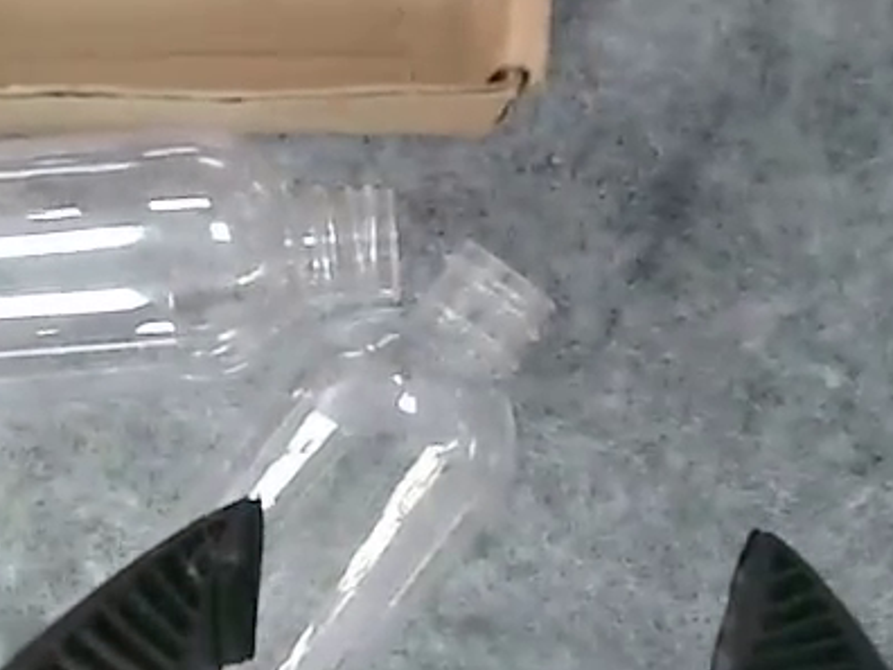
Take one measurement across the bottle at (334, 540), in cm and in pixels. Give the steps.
True size ≈ 4.2 cm
Edge pixels: (238, 459), (412, 605)
Apparent size = √((412 − 238)² + (605 − 459)²) = 227 px
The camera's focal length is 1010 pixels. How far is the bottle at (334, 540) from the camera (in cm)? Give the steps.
Depth = focal length × true size / apparent size = 1010 × 4.2 / 227 = 18.7 cm
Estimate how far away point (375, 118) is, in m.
0.150
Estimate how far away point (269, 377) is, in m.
0.184
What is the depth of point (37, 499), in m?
0.190
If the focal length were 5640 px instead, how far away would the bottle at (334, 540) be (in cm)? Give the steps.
Depth = focal length × true size / apparent size = 5640 × 4.2 / 227 = 104.4 cm
